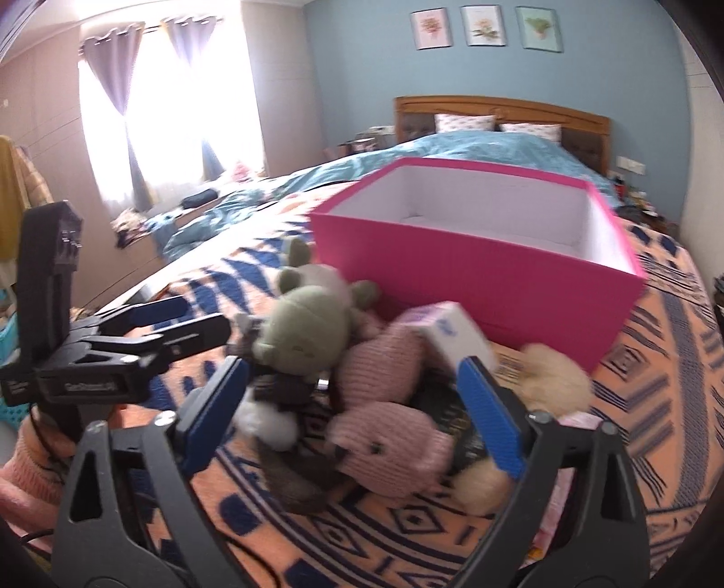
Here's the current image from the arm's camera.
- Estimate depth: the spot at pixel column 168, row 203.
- ~1906 millimetres
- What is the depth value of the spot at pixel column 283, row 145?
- ~2325 millimetres
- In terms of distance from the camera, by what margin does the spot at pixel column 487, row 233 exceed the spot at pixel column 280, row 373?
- ~208 millimetres
